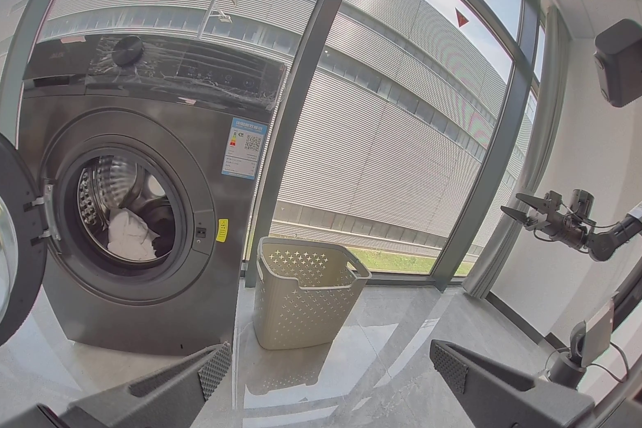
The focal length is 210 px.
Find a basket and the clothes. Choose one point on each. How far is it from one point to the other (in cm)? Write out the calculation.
Basket: at (303, 292), depth ≈ 63.0 cm
Clothes: at (130, 234), depth ≈ 49.4 cm
Difference in the image plane ≈ 54.2 cm
Depth difference = 63.0 - 49.4 = 13.6 cm
Total distance = √(difference in the image plane² + depth difference²) = √(54.2² + 13.6²) = 55.9 cm
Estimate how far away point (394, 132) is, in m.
1.044
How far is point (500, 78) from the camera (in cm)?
108.1
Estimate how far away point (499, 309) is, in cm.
158.9
